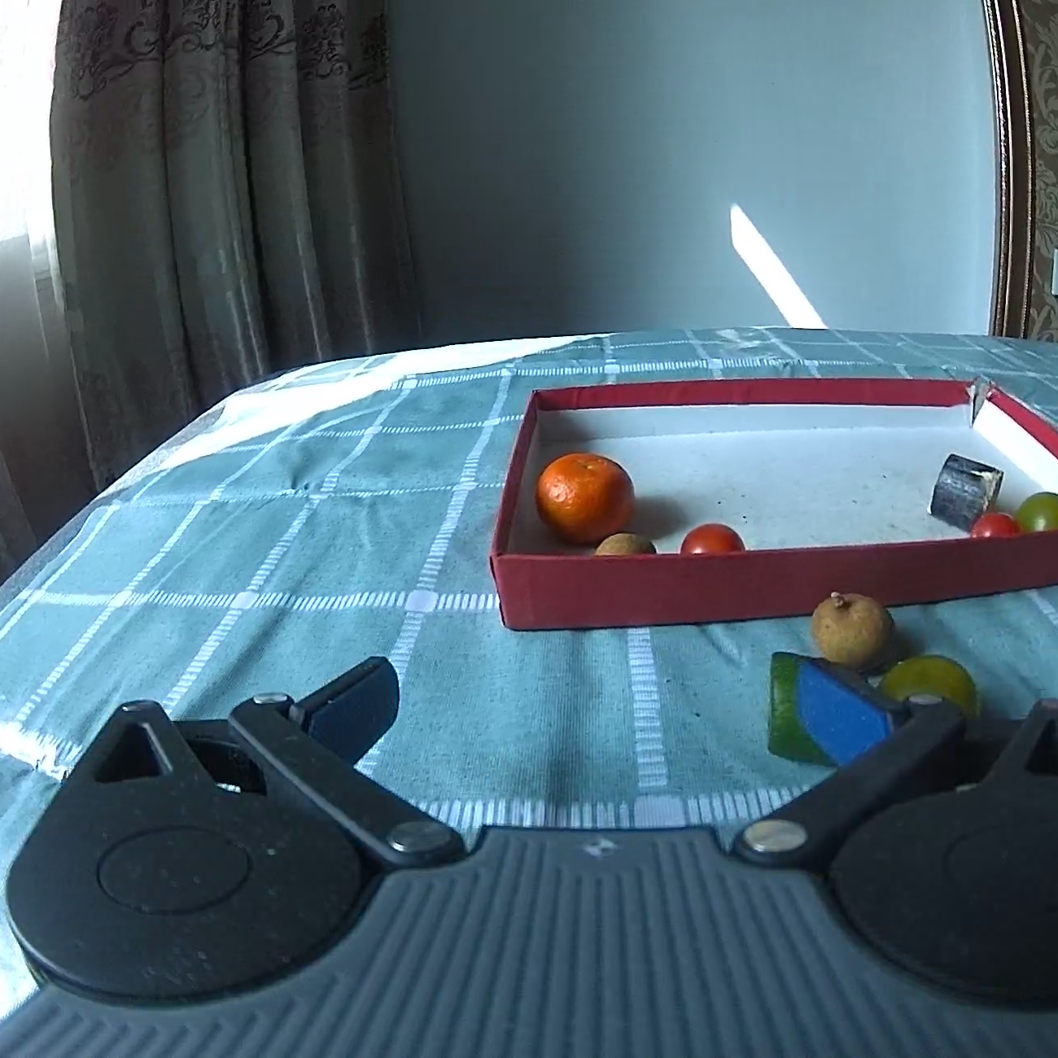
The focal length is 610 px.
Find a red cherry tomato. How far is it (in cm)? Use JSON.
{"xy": [722, 534], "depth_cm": 23.6}
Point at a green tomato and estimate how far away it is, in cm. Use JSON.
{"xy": [1043, 512], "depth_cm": 22.9}
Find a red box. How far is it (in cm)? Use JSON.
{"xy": [794, 461], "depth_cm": 34.1}
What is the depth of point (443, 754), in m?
0.177
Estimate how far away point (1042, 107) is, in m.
0.689
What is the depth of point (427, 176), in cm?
114.5
